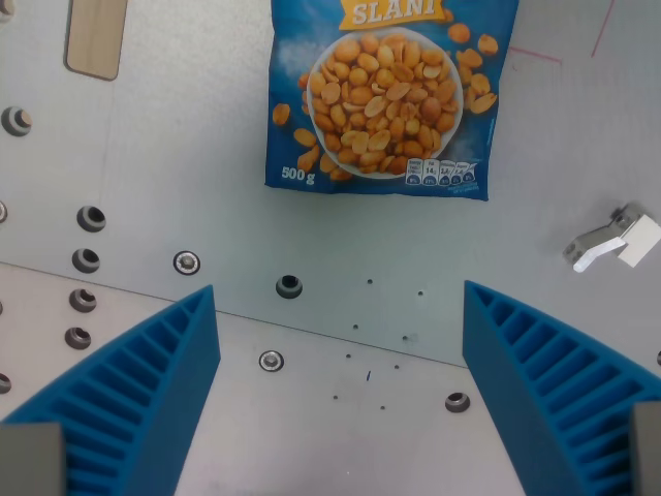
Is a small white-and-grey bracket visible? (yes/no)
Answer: Yes
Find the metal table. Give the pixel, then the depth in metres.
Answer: (342, 258), 0.421 m
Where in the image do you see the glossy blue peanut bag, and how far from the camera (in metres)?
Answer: (382, 93), 0.350 m
